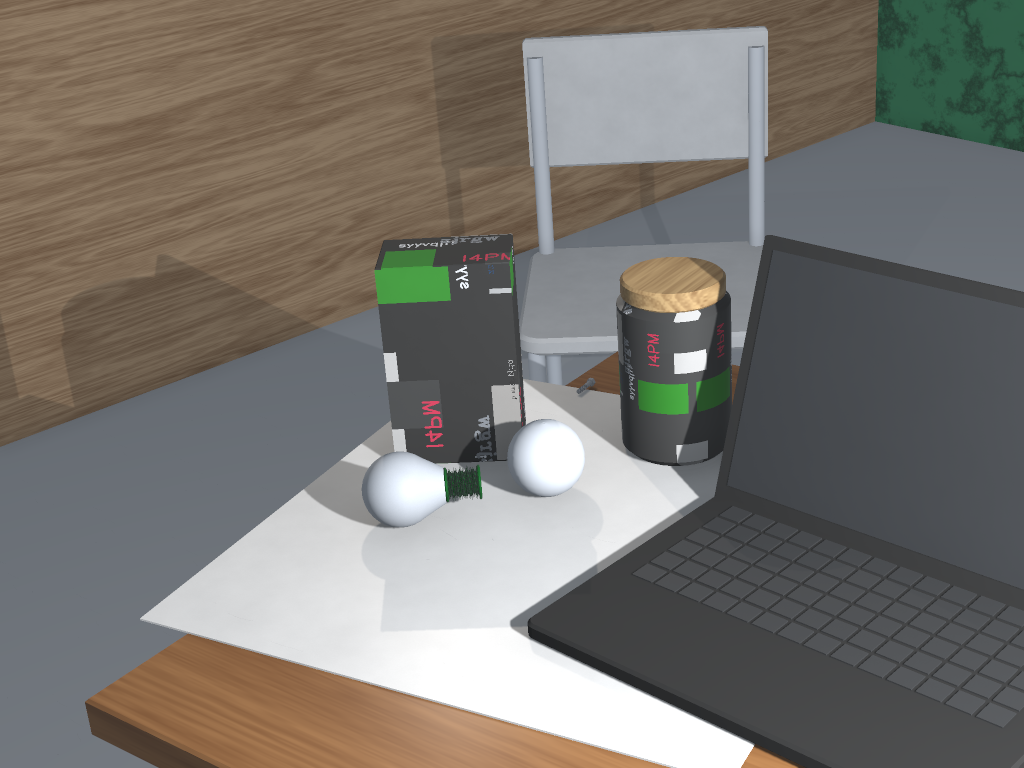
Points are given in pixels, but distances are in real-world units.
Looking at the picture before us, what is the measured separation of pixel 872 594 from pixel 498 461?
1.096 feet

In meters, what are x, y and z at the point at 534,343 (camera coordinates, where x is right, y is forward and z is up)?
(0.036, 2.613, 0.065)

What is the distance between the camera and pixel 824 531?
1.095m

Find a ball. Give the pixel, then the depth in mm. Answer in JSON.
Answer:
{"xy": [546, 457], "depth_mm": 1156}

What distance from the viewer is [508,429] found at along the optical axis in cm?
123.3

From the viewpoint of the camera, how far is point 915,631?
38.68 inches

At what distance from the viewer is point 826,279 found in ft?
3.565

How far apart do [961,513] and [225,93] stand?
2781 millimetres

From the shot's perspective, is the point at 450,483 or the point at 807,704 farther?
the point at 450,483

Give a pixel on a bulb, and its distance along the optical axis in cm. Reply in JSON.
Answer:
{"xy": [413, 488], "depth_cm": 113.5}

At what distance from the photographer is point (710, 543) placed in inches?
43.02

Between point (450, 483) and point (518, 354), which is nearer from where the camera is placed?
point (450, 483)

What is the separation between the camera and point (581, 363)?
3621 millimetres

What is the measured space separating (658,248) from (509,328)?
1.779 metres

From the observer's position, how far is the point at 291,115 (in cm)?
368.4

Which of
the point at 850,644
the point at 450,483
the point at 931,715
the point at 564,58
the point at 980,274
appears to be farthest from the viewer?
the point at 980,274

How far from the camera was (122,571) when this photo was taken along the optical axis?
9.643 feet

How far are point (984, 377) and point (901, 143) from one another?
13.306 feet

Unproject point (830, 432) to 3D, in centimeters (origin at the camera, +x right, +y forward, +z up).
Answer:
(21.3, 108.8, -3.2)
